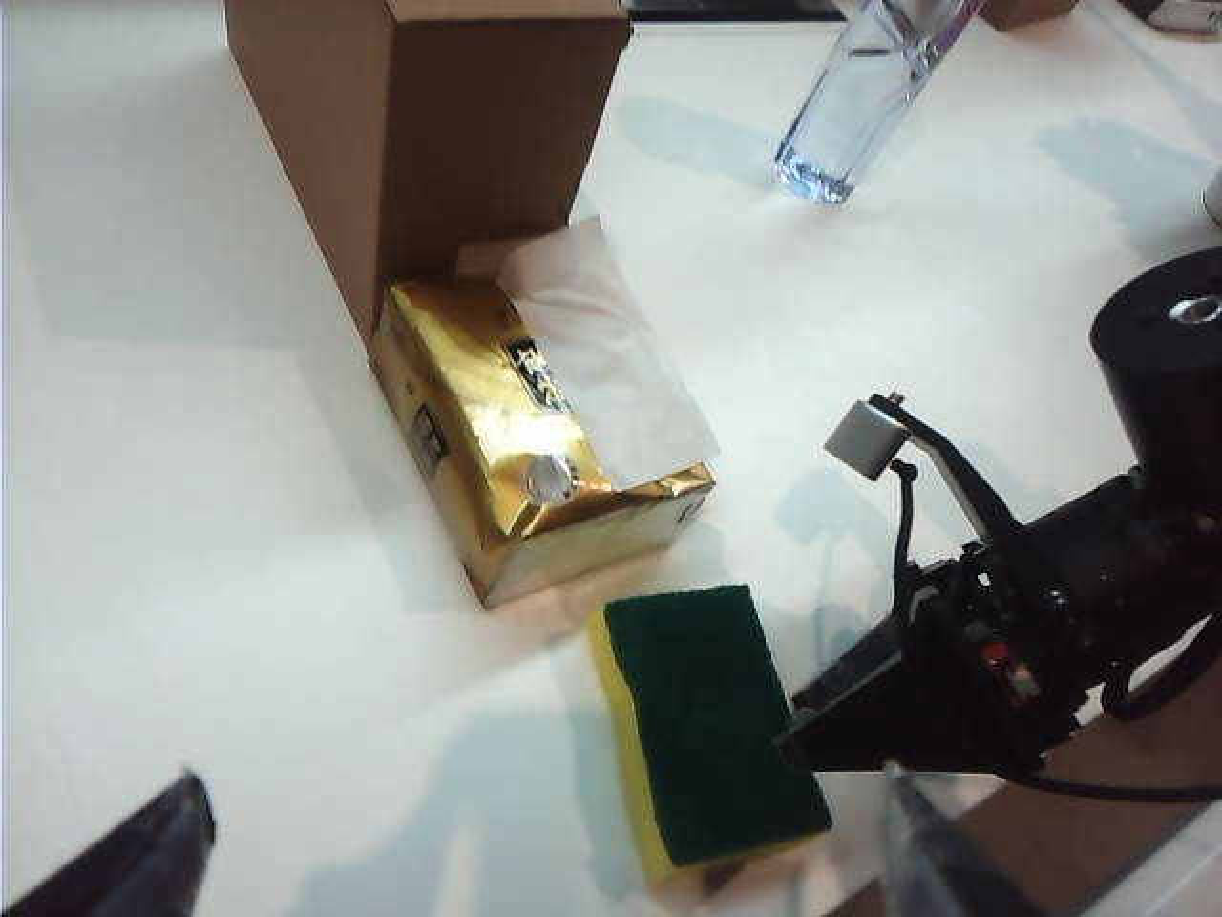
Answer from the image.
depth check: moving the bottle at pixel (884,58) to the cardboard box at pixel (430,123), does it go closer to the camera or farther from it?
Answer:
closer
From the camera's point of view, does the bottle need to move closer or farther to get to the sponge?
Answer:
closer
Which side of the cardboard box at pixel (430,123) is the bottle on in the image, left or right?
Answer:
right
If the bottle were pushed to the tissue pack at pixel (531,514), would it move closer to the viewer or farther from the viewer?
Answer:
closer
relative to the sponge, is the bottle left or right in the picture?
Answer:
right
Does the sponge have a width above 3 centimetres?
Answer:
Yes
